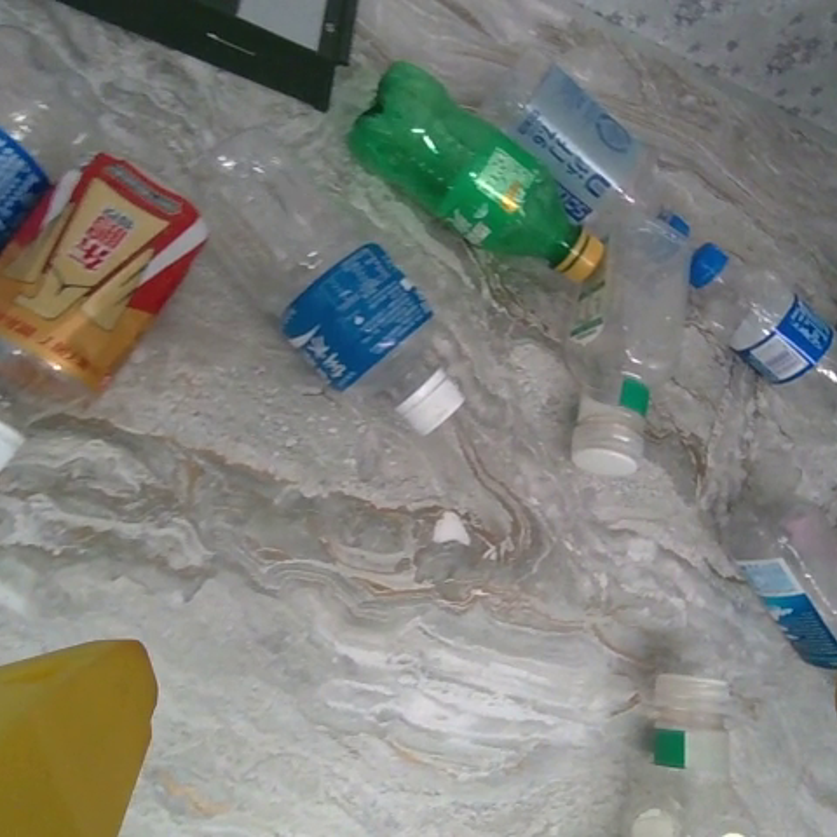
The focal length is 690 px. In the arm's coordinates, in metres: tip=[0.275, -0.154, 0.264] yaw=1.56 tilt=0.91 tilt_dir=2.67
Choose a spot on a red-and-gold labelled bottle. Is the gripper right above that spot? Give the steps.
Red-and-gold labelled bottle: pixel (79, 265)
Where the gripper would land: (209, 666)
Error right in the picture: about -0.076 m
Error up in the picture: about 0.144 m
Picture right, in the arm's axes = (cos(yaw), sin(yaw)) = (cos(1.56), sin(1.56)) = (0.011, 1.000)
Picture up, in the arm's axes = (-sin(yaw), cos(yaw)) = (-1.000, 0.011)
Move = error right * picture right + error up * picture up = -0.076 * (0.011, 1.000) + 0.144 * (-1.000, 0.011) = (-0.145, -0.074) m
New position = tip + move = (0.275, -0.154) + (-0.145, -0.074) = (0.130, -0.228) m
Distance to move = sqrt((-0.145)^2 + (-0.074)^2) = 0.163 m
Lined up (within 0.02 m)? 0.163 >= 0.02, so no
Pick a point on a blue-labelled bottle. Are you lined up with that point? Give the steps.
Blue-labelled bottle: pixel (356, 314)
Where the gripper would land: (209, 666)
Error right in the picture: about 0.034 m
Error up in the picture: about 0.152 m
Picture right, in the arm's axes = (cos(yaw), sin(yaw)) = (cos(1.56), sin(1.56)) = (0.011, 1.000)
Picture up, in the arm's axes = (-sin(yaw), cos(yaw)) = (-1.000, 0.011)
Move = error right * picture right + error up * picture up = 0.034 * (0.011, 1.000) + 0.152 * (-1.000, 0.011) = (-0.152, 0.036) m
New position = tip + move = (0.275, -0.154) + (-0.152, 0.036) = (0.123, -0.118) m
Distance to move = sqrt((-0.152)^2 + 0.036^2) = 0.156 m
Lined up (within 0.02 m)? 0.156 >= 0.02, so no
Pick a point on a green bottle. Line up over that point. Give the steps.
Green bottle: pixel (471, 171)
Where the gripper would land: (209, 666)
Error right in the picture: about 0.093 m
Error up in the picture: about 0.256 m
Picture right, in the arm's axes = (cos(yaw), sin(yaw)) = (cos(1.56), sin(1.56)) = (0.011, 1.000)
Picture up, in the arm's axes = (-sin(yaw), cos(yaw)) = (-1.000, 0.011)
Move = error right * picture right + error up * picture up = 0.093 * (0.011, 1.000) + 0.256 * (-1.000, 0.011) = (-0.255, 0.096) m
New position = tip + move = (0.275, -0.154) + (-0.255, 0.096) = (0.020, -0.058) m
Distance to move = sqrt((-0.255)^2 + 0.096^2) = 0.272 m
Lined up before the move (within 0.02 m)? 0.272 >= 0.02, so no
